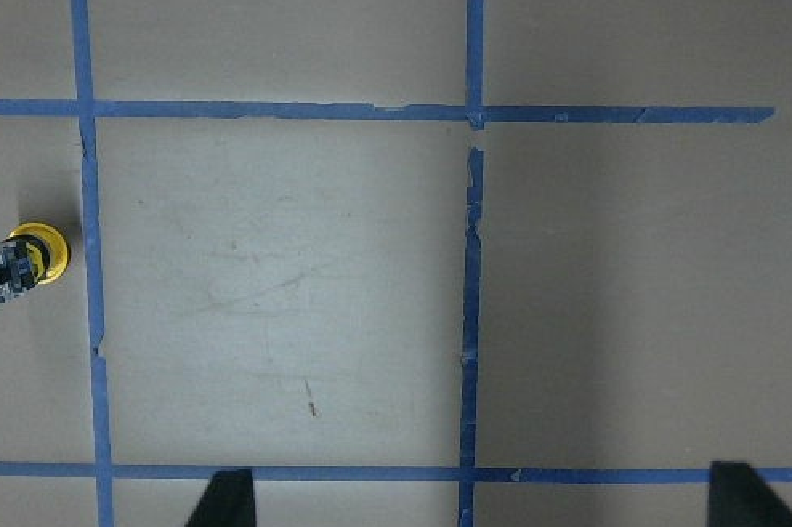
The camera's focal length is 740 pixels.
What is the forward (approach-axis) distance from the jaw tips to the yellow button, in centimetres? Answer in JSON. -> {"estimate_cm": 23.8}
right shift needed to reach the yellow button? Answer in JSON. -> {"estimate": false}
